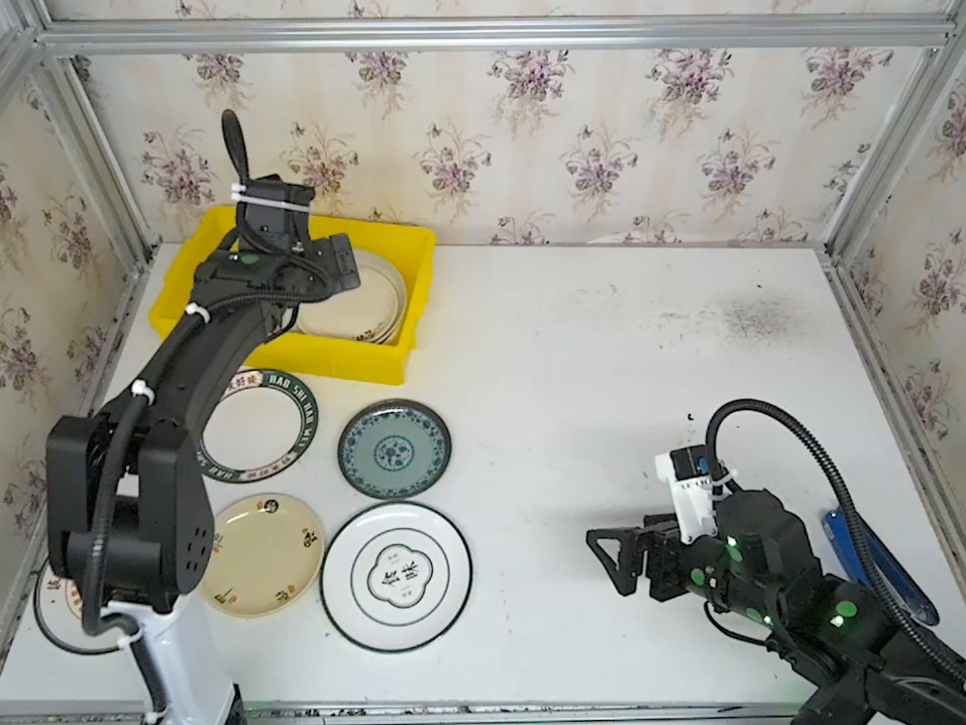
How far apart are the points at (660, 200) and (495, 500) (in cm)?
58.4
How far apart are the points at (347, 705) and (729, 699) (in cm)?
41.7
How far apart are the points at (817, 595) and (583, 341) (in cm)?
53.8
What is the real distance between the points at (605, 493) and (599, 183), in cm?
51.9
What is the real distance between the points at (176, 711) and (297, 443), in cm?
41.0
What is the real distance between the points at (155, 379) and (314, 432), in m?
0.463
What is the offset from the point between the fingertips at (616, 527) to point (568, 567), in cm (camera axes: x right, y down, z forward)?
-4.6, 6.2, 5.2
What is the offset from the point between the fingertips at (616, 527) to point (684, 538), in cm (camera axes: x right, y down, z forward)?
4.9, -1.5, -9.1
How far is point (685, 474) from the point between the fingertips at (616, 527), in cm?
12.9
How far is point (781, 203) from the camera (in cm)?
124.8
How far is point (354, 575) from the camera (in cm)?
87.4
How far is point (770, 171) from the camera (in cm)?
119.8
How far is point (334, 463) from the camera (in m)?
0.967
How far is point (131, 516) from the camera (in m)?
0.509
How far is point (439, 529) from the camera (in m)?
0.906
